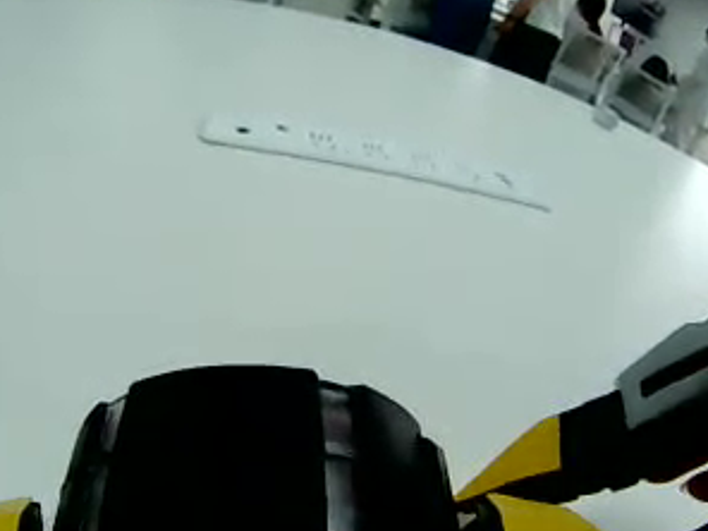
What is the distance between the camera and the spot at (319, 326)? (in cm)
Close to 22.6 centimetres.

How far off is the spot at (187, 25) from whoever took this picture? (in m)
It's about 0.564 metres away.

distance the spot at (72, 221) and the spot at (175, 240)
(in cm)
I'd say 5.5 centimetres.

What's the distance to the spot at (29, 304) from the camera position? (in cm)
It's 17.8 centimetres away.

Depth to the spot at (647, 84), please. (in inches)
130.0 inches, roughly.

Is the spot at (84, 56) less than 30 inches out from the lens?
yes

